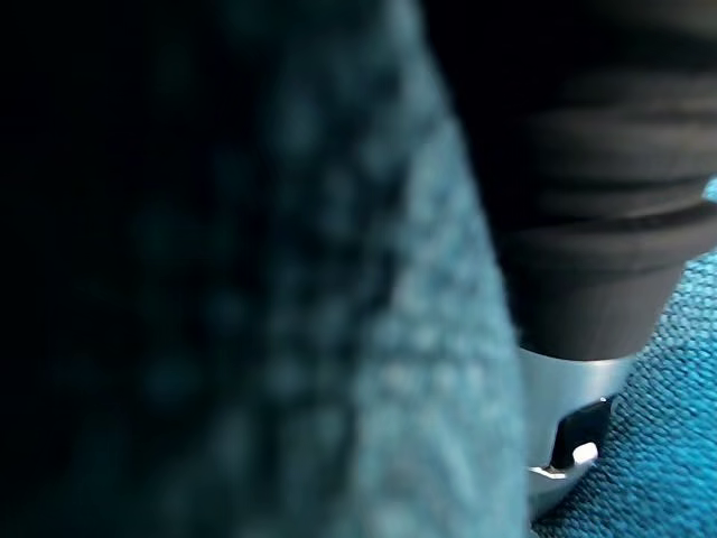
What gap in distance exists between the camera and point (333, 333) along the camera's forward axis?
0.250ft

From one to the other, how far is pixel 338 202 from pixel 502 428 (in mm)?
65

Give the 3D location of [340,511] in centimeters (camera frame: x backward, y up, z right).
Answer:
(-6.5, -4.1, -0.5)

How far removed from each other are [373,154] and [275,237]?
0.078ft

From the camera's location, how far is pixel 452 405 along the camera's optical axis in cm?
7.1

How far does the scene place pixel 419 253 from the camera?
68 millimetres

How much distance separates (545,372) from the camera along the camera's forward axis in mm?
91

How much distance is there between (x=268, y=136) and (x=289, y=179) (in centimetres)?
2.1

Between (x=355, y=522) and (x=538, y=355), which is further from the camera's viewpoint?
(x=538, y=355)

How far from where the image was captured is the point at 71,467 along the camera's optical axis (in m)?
0.036

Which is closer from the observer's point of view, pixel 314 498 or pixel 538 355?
pixel 314 498

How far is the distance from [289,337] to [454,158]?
0.050m

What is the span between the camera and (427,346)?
0.067 metres

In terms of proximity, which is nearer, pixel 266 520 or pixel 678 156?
pixel 266 520

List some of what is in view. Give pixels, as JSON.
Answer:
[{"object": "dark ribbed cover", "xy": [604, 169]}]

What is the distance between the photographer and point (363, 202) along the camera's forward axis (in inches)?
2.41

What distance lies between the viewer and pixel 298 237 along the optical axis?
0.072 metres

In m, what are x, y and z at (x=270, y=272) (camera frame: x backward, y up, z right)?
(-0.064, 0.003, -0.017)
